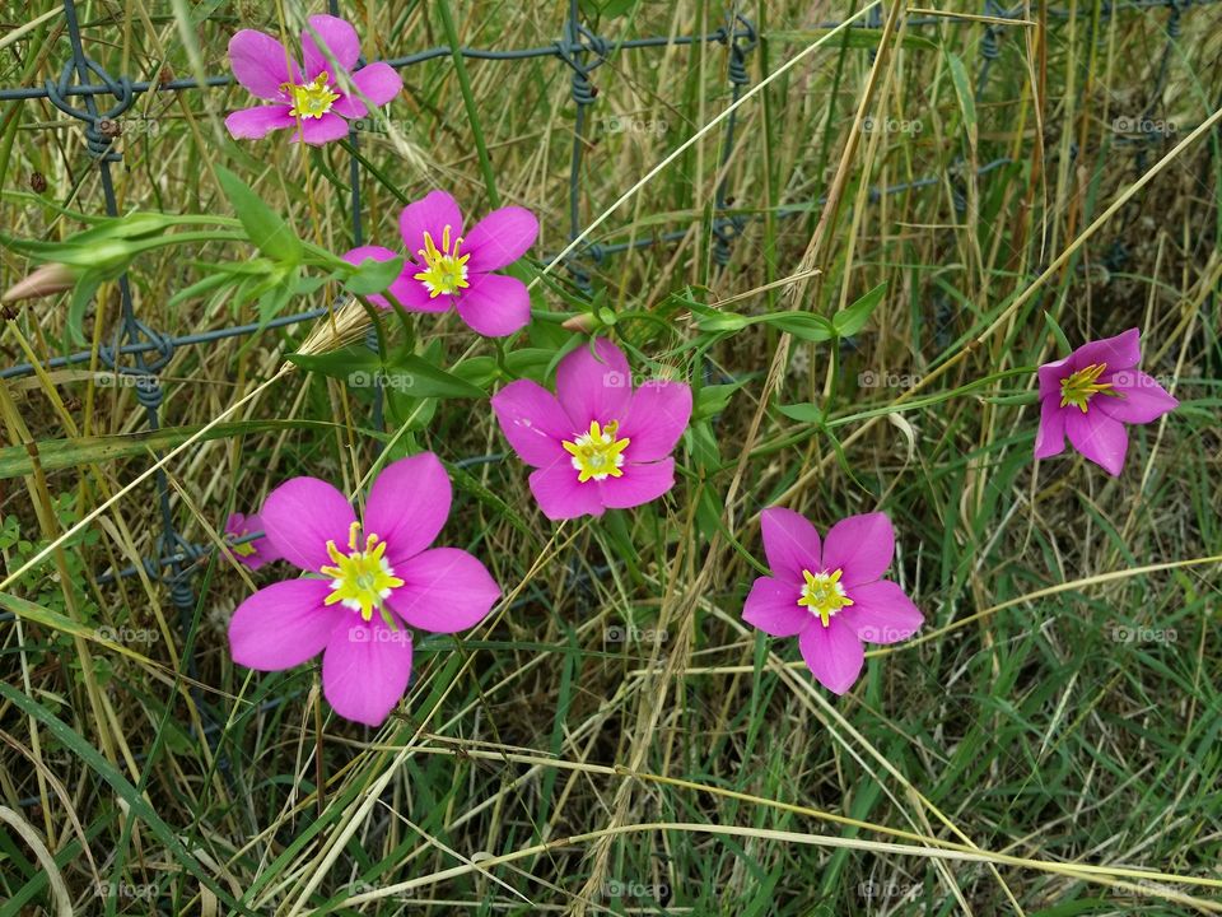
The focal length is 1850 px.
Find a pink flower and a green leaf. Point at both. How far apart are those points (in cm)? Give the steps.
Pink flower: at (362, 585), depth ~ 31.8 cm
Green leaf: at (428, 378), depth ~ 33.6 cm
Difference in the image plane ~ 3.7 cm
Depth difference = 33.6 - 31.8 = 1.8 cm
Distance = sqrt(difference in the image plane**2 + depth difference**2) = sqrt(3.7**2 + 1.8**2) = 4.1 cm
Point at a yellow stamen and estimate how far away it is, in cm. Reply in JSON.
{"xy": [360, 575], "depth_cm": 31.8}
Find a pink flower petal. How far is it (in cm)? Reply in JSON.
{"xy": [409, 506], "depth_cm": 31.8}
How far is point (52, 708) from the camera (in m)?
0.378
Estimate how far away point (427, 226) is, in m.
0.344
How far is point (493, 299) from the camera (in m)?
0.330
